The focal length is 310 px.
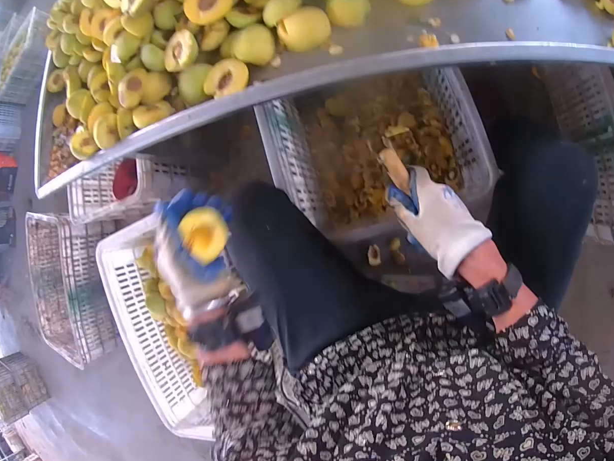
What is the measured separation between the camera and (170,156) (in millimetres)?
728

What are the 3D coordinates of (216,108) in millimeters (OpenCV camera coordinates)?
(-114, -149, 353)

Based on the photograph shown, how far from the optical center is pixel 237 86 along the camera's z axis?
36.6cm

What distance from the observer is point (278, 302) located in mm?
427

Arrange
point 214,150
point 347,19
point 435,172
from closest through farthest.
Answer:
point 347,19, point 435,172, point 214,150

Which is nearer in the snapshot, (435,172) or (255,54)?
(255,54)

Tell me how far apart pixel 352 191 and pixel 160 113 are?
0.446 metres

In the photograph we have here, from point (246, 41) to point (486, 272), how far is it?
1.295ft

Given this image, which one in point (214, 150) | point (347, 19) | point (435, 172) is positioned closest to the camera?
point (347, 19)

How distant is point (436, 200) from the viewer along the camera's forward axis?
30.1 cm

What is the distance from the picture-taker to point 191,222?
35.3cm

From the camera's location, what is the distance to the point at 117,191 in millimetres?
635

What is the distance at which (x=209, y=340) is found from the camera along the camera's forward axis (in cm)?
32.7

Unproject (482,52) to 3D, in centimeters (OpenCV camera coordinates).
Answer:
(18.3, -19.1, 25.2)

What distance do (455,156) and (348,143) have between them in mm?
250

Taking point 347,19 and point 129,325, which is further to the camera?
point 129,325

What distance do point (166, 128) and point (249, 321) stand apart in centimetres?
27.2

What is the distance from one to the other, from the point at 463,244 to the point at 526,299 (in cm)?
9.7

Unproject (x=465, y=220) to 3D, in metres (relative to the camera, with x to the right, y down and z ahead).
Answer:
(0.167, -0.011, 0.298)

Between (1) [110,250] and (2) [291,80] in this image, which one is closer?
(2) [291,80]

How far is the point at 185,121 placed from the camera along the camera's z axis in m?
0.366

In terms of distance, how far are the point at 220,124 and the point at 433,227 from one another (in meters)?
0.693

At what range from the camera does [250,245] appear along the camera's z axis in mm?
418
